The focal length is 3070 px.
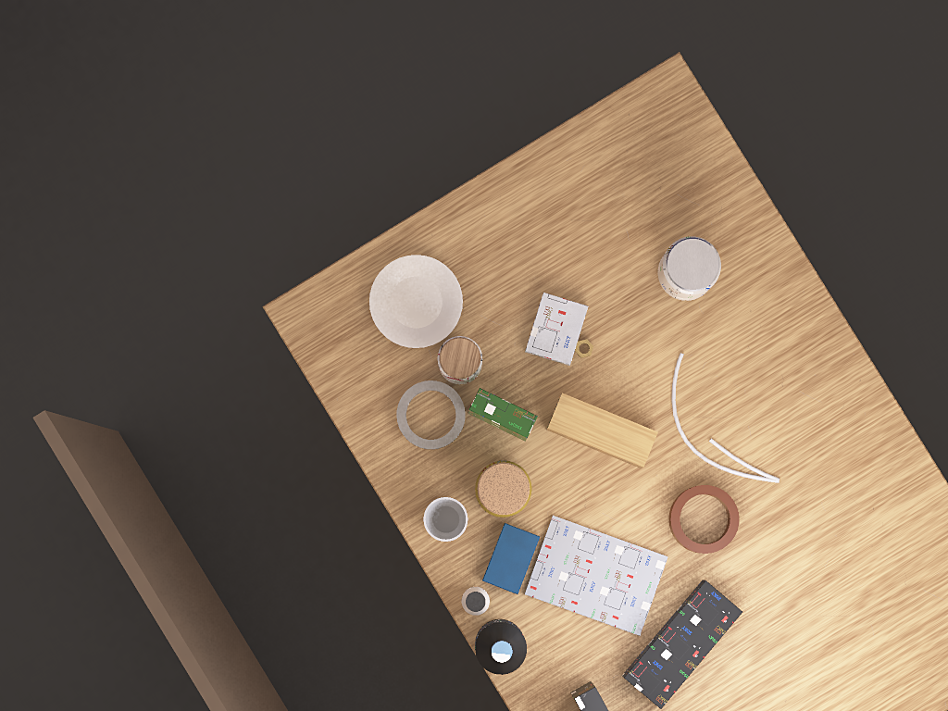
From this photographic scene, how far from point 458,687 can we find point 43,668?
0.723 m

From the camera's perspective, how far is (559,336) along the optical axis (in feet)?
15.324

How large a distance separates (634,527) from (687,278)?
0.404m

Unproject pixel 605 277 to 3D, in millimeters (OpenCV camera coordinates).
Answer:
(202, -120, 4703)

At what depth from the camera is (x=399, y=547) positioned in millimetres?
5339

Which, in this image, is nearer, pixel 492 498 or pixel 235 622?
pixel 492 498

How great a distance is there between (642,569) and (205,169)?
1208 mm

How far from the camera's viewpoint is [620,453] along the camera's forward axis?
15.114ft

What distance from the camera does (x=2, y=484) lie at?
5.344m

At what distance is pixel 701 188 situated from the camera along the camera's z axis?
471.1 cm

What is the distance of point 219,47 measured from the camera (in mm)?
5389

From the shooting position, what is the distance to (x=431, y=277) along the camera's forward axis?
4.695 metres

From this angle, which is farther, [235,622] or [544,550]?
[235,622]

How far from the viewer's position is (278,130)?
5380 mm

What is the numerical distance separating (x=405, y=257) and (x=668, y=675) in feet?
2.457

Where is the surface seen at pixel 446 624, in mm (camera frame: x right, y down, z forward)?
(-47, 468, 5331)
